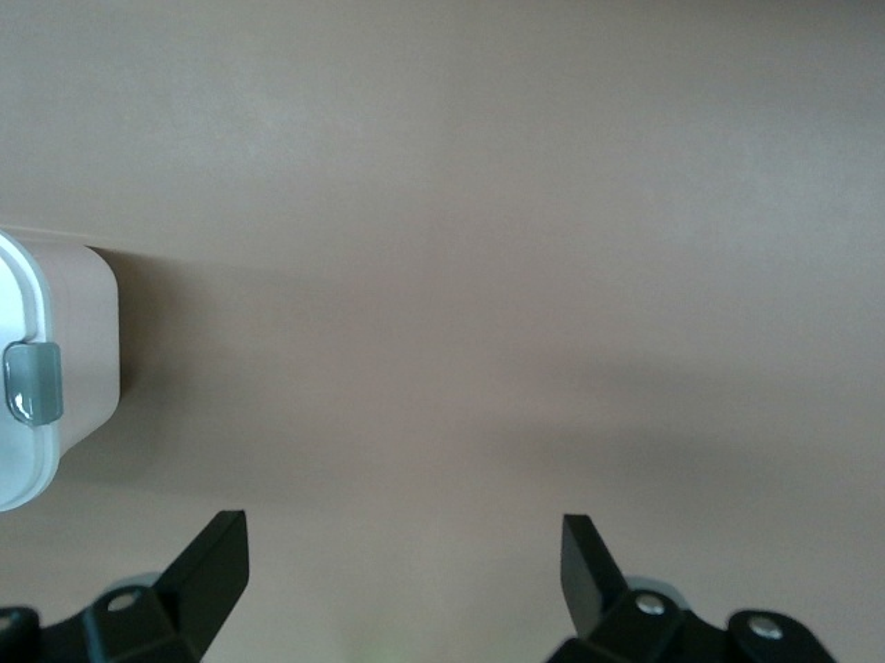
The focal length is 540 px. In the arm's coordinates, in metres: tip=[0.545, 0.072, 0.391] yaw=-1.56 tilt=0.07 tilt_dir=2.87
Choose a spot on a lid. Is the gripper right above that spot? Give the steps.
Lid: pixel (29, 352)
Going straight down, the gripper lands at: (438, 323)
Gap right in the picture ≈ -0.311 m
Gap up in the picture ≈ 0.004 m
Picture right, in the arm's axes = (cos(yaw), sin(yaw)) = (cos(-1.56), sin(-1.56)) = (0.011, -1.000)
Picture up, in the arm's axes = (-sin(yaw), cos(yaw)) = (1.000, 0.011)
Move = gap right · picture right + gap up · picture up = -0.311 · (0.011, -1.000) + 0.004 · (1.000, 0.011) = (0.001, 0.311) m
Goal = tip + move = (0.545, 0.072) + (0.001, 0.311) = (0.546, 0.383) m
Distance to move = √(0.001² + 0.311²) = 0.311 m
Lined up (within 0.02 m)? 0.311 ≥ 0.02, so no
